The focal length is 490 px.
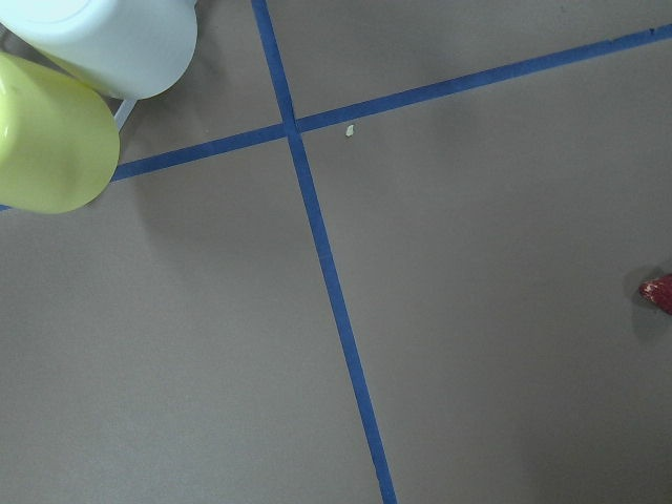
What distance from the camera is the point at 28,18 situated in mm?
179

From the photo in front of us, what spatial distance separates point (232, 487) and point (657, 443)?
0.314m

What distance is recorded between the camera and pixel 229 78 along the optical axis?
1.090 ft

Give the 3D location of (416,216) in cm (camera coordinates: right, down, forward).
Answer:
(5.6, -2.7, 34.3)

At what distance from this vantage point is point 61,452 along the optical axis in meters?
0.343

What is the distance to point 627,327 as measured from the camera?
1.160 ft

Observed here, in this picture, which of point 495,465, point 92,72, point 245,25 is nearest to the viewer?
point 92,72

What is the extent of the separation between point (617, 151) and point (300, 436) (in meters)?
0.303

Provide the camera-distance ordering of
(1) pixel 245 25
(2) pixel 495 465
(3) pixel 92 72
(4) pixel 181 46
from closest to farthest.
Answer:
(3) pixel 92 72, (4) pixel 181 46, (1) pixel 245 25, (2) pixel 495 465

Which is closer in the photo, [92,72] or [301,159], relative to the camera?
[92,72]

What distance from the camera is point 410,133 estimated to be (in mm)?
339

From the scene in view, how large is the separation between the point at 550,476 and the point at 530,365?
8.5 cm

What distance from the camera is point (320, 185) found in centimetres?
33.9

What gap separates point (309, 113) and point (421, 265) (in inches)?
5.15

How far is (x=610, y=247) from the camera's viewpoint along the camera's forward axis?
0.349 meters

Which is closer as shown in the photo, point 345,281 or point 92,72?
point 92,72

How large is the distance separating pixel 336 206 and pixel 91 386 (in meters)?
0.213

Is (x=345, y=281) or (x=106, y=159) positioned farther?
(x=345, y=281)

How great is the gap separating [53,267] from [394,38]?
282mm

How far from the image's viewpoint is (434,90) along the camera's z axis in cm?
33.8

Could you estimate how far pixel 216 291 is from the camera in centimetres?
34.1

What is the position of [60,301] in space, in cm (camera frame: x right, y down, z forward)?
(-19.1, 3.2, 33.7)

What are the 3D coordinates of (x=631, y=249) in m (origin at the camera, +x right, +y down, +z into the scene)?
(0.212, -0.004, 0.350)
